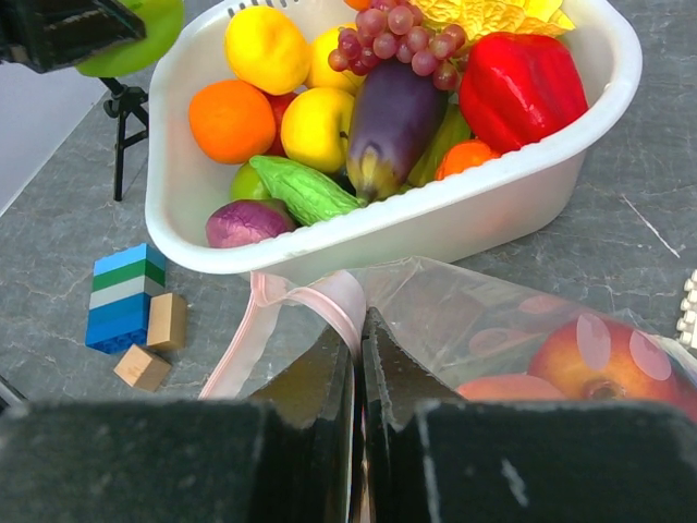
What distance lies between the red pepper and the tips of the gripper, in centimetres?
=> 21.3
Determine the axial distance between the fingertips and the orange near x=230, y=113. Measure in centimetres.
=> 26.7
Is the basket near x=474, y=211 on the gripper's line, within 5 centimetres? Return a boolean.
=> false
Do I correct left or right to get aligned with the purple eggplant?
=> right
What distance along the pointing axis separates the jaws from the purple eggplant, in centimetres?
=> 23.3
